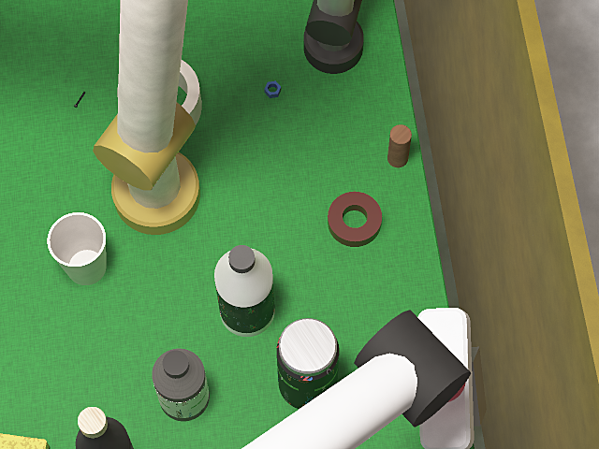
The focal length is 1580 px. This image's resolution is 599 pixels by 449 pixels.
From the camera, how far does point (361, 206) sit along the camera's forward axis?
2014 millimetres

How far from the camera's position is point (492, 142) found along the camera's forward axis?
212.8cm

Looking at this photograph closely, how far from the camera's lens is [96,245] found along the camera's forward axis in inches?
78.25

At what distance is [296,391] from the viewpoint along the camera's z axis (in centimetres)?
186.0

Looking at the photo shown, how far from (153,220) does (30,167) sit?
0.628ft

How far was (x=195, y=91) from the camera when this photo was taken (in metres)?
2.045

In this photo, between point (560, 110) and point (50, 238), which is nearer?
point (50, 238)

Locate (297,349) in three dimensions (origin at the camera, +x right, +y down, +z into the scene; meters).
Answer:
(-0.003, 0.143, 1.803)

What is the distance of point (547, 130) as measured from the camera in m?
1.783

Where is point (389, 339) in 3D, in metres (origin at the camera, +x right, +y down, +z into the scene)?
(0.086, 0.109, 1.508)

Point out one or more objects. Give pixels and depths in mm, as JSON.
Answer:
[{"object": "cup", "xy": [79, 247], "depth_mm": 1999}, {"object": "jar", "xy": [306, 361], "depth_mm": 1798}]

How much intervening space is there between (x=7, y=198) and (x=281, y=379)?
451 mm

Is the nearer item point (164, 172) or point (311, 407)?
point (311, 407)

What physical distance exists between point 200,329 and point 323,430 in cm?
59.0

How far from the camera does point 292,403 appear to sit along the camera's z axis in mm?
1917

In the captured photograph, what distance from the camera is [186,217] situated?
2.009m

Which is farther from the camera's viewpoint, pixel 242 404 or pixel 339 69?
pixel 339 69

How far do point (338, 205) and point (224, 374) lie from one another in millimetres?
262
